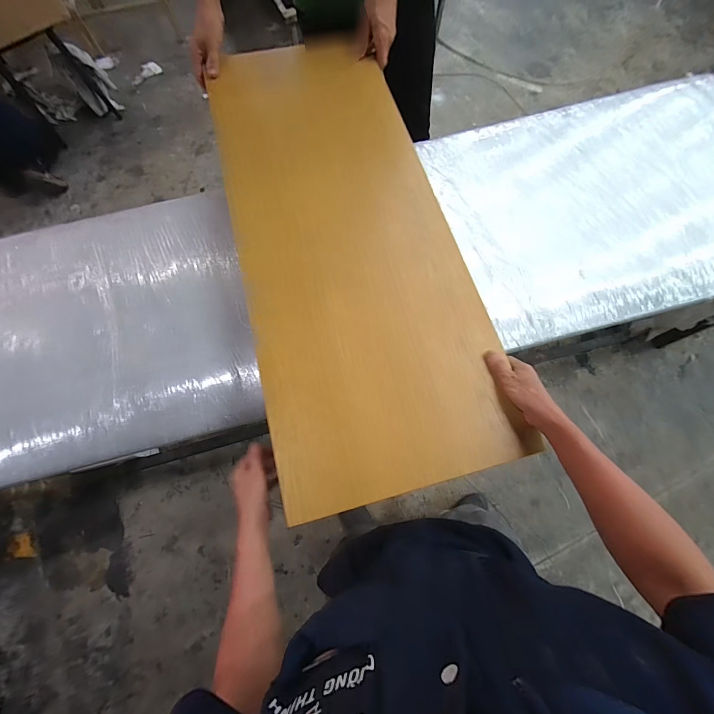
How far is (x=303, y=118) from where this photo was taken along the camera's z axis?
0.74 m

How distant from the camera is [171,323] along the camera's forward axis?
713mm

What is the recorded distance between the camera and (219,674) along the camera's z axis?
36.2 centimetres

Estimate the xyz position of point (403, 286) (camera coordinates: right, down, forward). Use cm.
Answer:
(8.2, -12.4, 57.2)

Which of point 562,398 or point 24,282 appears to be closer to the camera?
point 24,282

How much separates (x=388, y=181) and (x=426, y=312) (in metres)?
0.30

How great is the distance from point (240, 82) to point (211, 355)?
0.63 meters

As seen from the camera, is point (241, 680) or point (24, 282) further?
point (24, 282)

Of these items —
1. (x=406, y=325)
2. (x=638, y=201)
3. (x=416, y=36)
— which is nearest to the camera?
(x=406, y=325)

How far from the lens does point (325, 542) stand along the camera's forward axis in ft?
4.09

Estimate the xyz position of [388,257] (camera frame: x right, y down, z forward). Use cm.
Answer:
(5.6, -18.1, 59.1)

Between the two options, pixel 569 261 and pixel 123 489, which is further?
pixel 123 489

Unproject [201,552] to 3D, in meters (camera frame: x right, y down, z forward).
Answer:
(-0.610, 0.765, 1.275)

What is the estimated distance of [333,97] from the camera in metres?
0.76

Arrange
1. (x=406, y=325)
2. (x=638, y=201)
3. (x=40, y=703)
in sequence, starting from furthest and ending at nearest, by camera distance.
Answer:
1. (x=40, y=703)
2. (x=638, y=201)
3. (x=406, y=325)

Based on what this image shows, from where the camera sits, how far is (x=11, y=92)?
1755 mm

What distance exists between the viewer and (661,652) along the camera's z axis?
195 millimetres

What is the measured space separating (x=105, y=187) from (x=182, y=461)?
65.95 inches

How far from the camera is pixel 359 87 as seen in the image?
0.77 meters

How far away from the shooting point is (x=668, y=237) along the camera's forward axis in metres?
0.75

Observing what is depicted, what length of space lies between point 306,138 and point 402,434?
66.0 centimetres

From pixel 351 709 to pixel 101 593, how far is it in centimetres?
160.1

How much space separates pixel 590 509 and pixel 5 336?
1.13 m
